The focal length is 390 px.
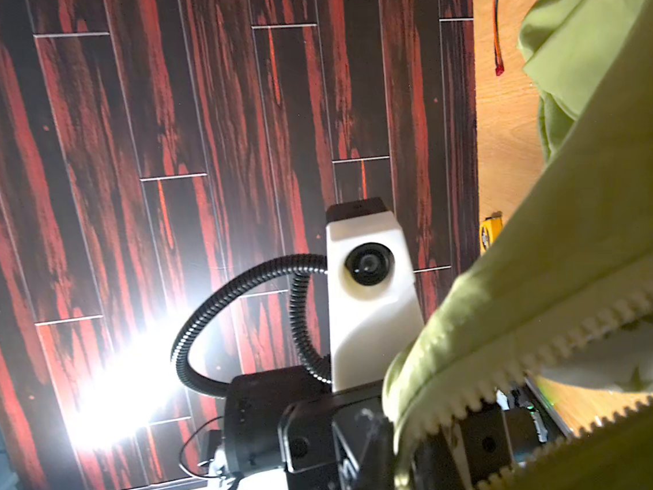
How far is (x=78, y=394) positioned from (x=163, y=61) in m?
0.612

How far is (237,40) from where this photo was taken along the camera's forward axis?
69.2cm

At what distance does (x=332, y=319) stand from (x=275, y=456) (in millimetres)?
110

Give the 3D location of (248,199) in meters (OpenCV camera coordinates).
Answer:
(-0.137, -0.082, 0.763)

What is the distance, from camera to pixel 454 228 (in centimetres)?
76.9

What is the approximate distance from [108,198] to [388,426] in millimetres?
789

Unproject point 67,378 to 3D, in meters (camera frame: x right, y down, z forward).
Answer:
(-0.474, 0.231, 0.860)

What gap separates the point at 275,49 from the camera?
0.694m

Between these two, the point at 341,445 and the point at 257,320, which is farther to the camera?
the point at 257,320

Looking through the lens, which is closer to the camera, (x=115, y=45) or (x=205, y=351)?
(x=115, y=45)

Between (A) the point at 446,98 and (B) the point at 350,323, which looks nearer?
(B) the point at 350,323

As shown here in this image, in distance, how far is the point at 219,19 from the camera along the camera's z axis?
2.250 ft

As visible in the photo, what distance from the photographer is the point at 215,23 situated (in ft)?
2.255

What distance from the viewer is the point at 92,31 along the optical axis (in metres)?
0.700

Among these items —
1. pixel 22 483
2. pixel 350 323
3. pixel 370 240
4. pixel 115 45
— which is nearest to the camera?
pixel 370 240

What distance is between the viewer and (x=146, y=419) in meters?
0.882

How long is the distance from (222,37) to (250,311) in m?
0.476

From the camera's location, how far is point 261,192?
29.86 inches

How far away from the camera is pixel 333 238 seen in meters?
0.160

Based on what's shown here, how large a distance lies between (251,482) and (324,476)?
0.108 meters

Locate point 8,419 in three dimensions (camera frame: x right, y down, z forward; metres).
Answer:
(-0.581, 0.302, 0.885)

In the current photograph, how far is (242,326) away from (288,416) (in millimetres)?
668

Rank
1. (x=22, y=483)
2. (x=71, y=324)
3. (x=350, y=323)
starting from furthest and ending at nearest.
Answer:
1. (x=22, y=483)
2. (x=71, y=324)
3. (x=350, y=323)
